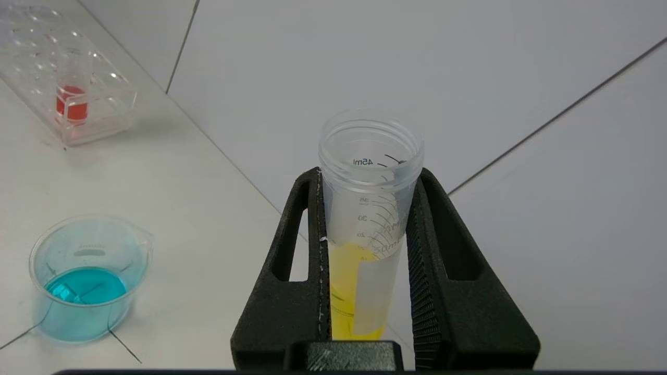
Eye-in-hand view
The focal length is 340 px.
* **the tube @ x=365, y=219/the spot at x=509, y=151 closer to camera:** the tube @ x=365, y=219
* **the spot at x=37, y=226 depth:** 0.340 m
* **viewer distance to the spot at x=547, y=298:** 0.393 m
* **less depth (the spot at x=552, y=163 vs the spot at x=59, y=54):** the spot at x=552, y=163
* **the spot at x=362, y=194 z-depth:** 0.107 m
* **spatial distance the tube @ x=365, y=219 to the spot at x=362, y=194:** 0.010 m
* **measured distance the spot at x=547, y=298 to the spot at x=37, y=226:** 0.558 m
* **the spot at x=145, y=317 depth (from camera):** 0.348 m
